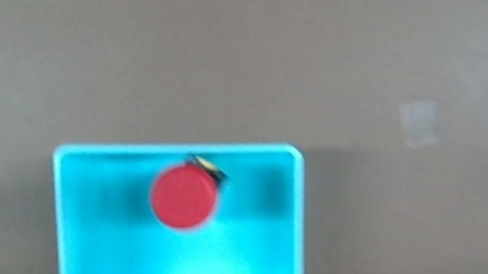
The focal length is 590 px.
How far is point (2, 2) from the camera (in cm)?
39.3
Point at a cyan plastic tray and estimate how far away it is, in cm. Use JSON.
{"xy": [140, 273], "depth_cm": 41.3}
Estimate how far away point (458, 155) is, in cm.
40.1
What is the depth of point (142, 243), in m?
0.411
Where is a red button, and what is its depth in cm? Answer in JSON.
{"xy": [184, 194], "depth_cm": 33.2}
